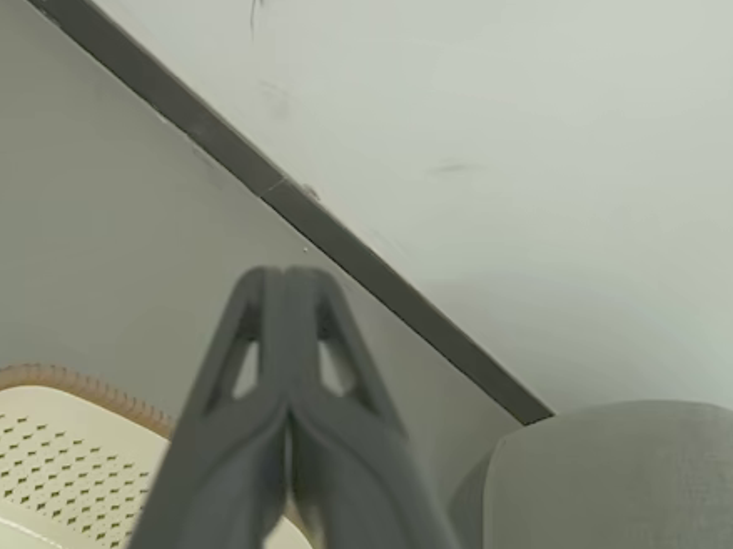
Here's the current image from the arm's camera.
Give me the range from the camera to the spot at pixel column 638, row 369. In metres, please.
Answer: Roughly 1.053 metres.
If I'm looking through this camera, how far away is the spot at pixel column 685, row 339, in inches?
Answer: I'd estimate 39.7 inches.
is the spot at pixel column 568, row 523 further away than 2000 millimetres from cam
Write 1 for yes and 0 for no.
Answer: 0
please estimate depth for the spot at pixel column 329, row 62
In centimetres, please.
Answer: The camera is 80.9 centimetres from the spot at pixel column 329, row 62.
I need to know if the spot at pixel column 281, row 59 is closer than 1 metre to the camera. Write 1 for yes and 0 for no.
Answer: 1
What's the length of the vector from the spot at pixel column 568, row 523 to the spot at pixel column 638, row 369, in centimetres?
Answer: ~37.7 centimetres
